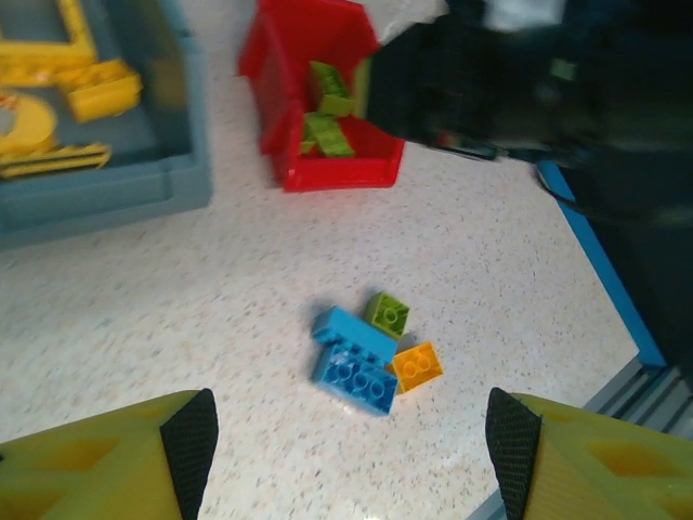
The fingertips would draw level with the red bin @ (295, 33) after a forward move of 403 mm.
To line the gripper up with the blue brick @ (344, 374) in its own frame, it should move 6 mm left and 157 mm down.
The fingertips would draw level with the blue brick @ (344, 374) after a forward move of 186 mm.
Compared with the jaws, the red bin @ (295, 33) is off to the left.
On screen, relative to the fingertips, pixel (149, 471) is lower.
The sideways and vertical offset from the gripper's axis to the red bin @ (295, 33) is 60 mm left and 84 mm up.
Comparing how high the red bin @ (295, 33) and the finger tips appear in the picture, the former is higher.
